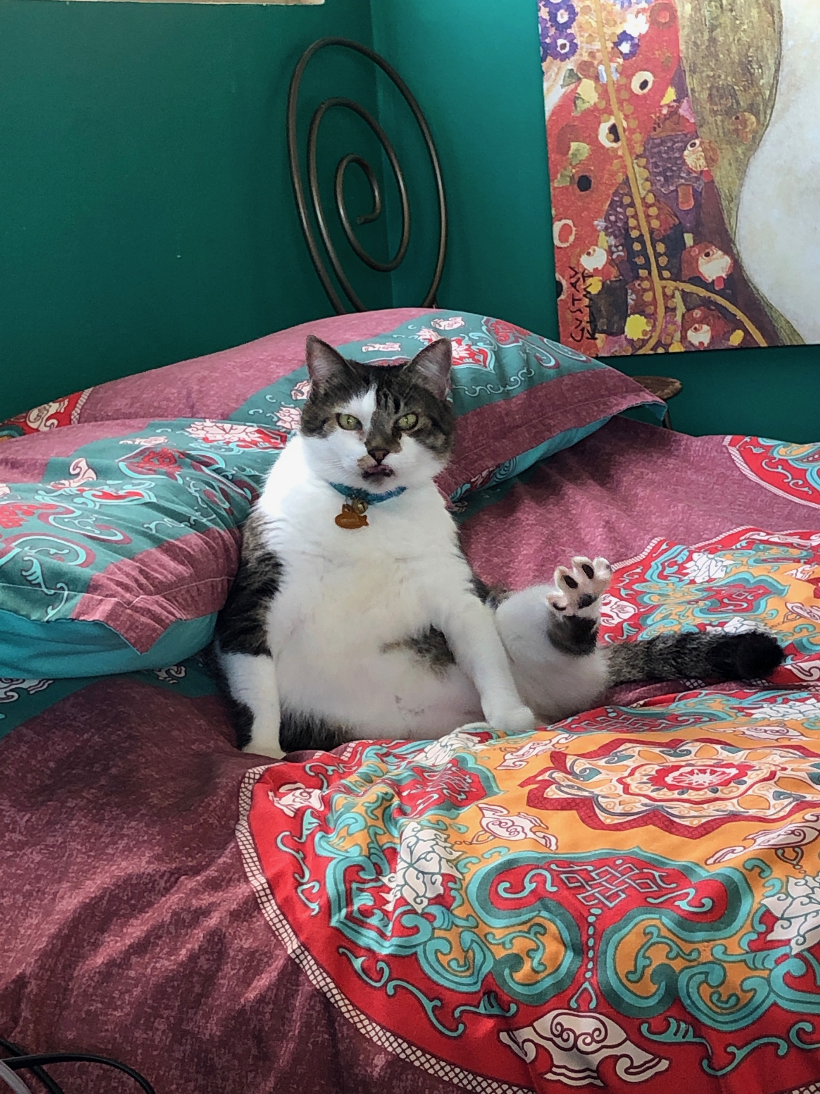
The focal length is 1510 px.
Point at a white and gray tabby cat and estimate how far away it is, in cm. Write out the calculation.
Pixel: (409, 591)
Opposite edges: (252, 517), (763, 674)
Apparent size = √((763 − 252)² + (674 − 517)²) = 535 px
True size ≈ 36.8 cm
Distance = focal length × true size / apparent size = 1510 × 36.8 / 535 = 103.9 cm
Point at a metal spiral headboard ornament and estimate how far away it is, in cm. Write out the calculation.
Pixel: (368, 176)
Opposite edges: (331, 38), (364, 310)
Apparent size = √((364 − 331)² + (310 − 38)²) = 274 px
True size ≈ 30.9 cm
Distance = focal length × true size / apparent size = 1510 × 30.9 / 274 = 170.3 cm
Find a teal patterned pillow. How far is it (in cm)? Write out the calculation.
Pixel: (487, 395)
Opposite edges: (244, 401), (660, 401)
Apparent size = 660 − 244 = 416 px
True size ≈ 37.1 cm
Distance = focal length × true size / apparent size = 1510 × 37.1 / 416 = 134.7 cm
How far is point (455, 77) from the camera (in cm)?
184.7
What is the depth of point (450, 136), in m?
1.879
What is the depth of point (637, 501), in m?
1.331
